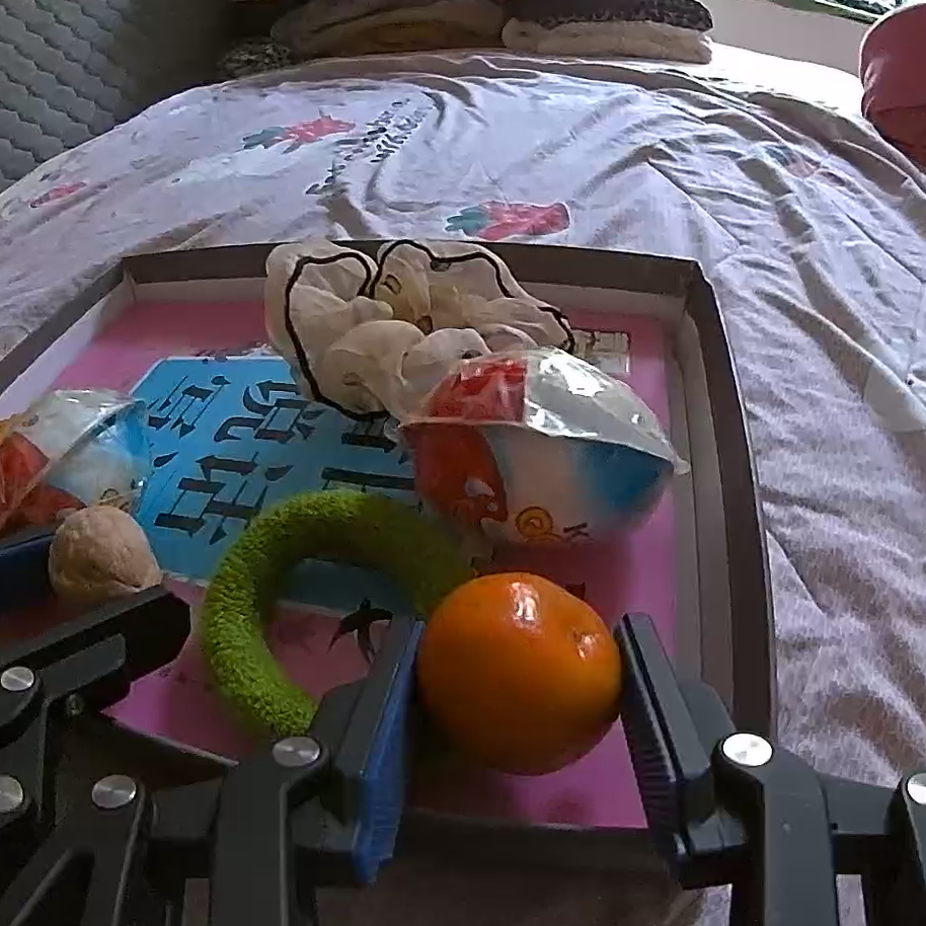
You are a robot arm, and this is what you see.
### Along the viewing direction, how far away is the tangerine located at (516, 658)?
The tangerine located at (516, 658) sits about 0.099 metres away.

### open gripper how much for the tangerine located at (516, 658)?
Probably around 0.037 metres.

